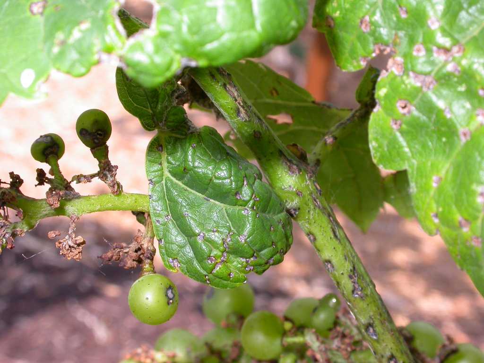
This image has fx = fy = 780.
how long the green unripe grape at pixel (x=228, y=303) in real life
Answer in cm.
=> 1.3 centimetres
